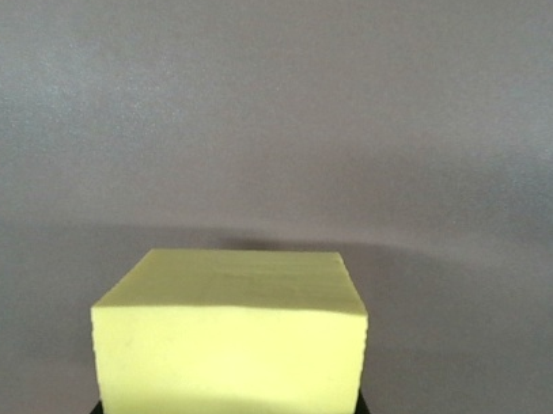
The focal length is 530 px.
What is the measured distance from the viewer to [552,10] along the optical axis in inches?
8.12

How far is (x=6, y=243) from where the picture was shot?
229 mm

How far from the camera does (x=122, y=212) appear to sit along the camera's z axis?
0.225 metres

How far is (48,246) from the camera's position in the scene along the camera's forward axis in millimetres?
228

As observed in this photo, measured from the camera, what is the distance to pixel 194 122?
0.219 m

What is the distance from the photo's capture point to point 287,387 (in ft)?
0.394

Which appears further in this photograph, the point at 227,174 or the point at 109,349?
the point at 227,174

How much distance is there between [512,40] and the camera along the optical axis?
0.684 ft

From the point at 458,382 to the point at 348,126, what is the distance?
0.120 m

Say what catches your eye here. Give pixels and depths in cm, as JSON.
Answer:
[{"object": "yellow cube", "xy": [228, 353], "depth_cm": 11.8}]

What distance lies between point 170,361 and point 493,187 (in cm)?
15.5

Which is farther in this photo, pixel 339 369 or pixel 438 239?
pixel 438 239

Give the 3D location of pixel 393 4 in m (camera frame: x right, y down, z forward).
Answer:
(0.046, -0.080, 0.209)

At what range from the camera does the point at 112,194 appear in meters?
0.224

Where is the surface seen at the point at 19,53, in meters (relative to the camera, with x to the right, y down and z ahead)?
(-0.107, -0.064, 0.219)

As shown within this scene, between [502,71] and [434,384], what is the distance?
0.134 metres

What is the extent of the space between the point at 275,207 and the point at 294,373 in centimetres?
10.9
